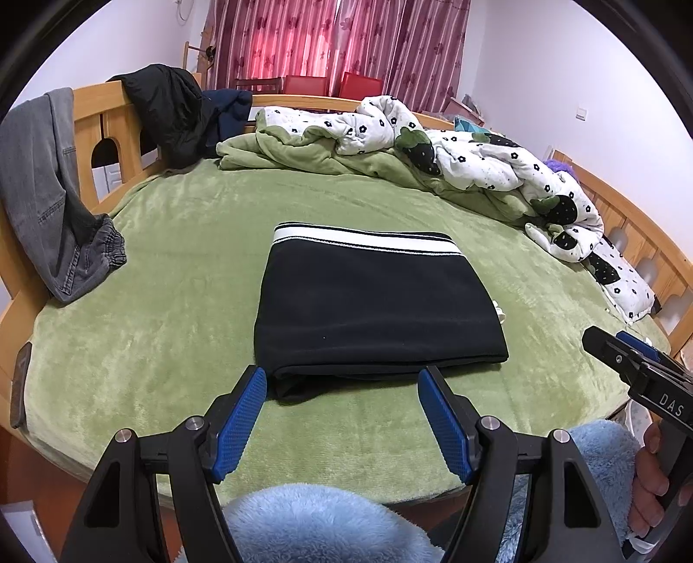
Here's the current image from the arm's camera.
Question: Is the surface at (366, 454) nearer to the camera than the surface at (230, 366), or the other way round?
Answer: The surface at (366, 454) is closer.

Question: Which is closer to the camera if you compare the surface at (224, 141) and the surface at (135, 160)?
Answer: That's the surface at (135, 160).

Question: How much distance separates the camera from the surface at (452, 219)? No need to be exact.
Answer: Roughly 698 millimetres from the viewpoint.

